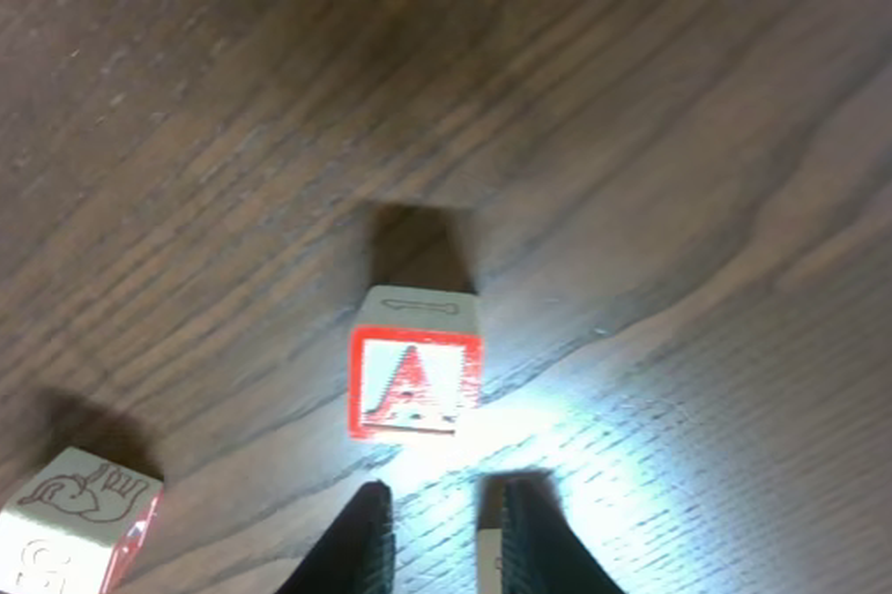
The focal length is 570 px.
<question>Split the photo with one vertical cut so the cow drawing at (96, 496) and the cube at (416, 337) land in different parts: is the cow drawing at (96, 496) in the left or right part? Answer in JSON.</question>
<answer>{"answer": "left"}</answer>
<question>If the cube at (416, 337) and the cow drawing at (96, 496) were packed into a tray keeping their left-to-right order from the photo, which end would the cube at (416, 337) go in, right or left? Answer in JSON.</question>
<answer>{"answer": "right"}</answer>
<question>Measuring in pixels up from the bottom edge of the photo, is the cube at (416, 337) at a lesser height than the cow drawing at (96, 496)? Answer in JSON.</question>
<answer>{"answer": "no"}</answer>
